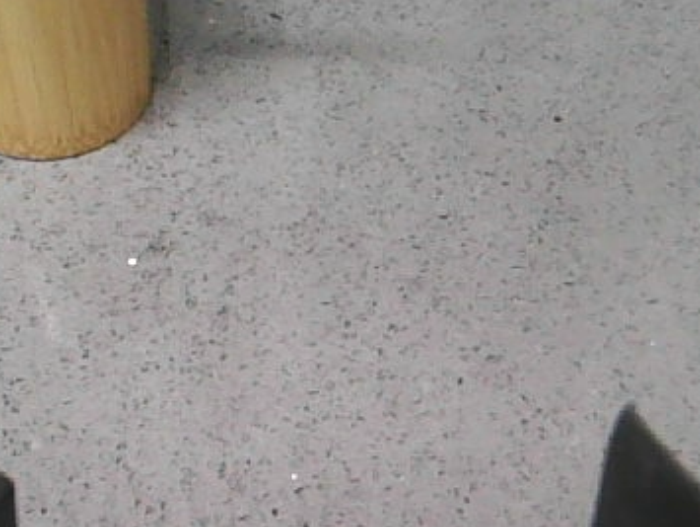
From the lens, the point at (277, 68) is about 0.40 m away.
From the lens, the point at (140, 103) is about 0.37 m away.
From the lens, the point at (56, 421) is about 0.29 m away.
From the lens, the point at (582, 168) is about 0.38 m away.
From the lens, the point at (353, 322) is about 0.33 m away.
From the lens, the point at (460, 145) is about 0.38 m away.
